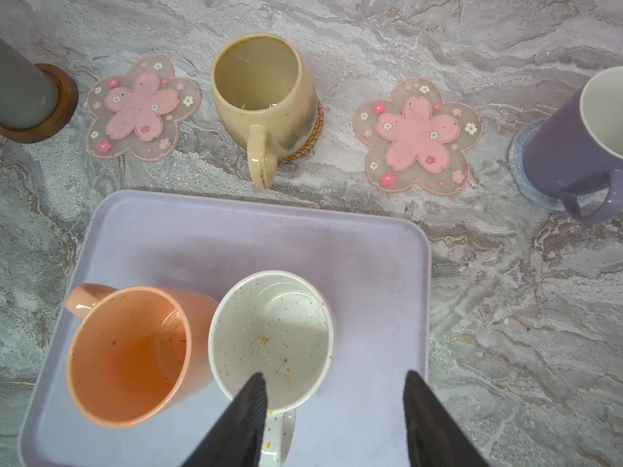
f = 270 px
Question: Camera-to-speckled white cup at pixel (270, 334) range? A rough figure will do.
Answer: 27 centimetres.

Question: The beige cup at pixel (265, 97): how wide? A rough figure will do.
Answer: 9 centimetres.

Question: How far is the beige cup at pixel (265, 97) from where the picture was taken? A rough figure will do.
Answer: 30 centimetres.

